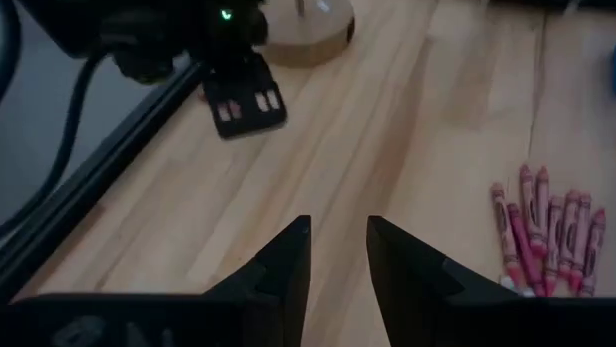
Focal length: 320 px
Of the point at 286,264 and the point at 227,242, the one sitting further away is the point at 227,242.
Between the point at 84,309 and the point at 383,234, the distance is 70 mm.
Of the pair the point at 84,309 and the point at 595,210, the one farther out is the point at 595,210.
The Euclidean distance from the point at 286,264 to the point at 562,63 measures 470 mm.
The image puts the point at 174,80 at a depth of 404 mm.
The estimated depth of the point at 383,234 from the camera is 88 mm.
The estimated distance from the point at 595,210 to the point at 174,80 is 463 mm.
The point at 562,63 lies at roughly 385 mm from the camera.
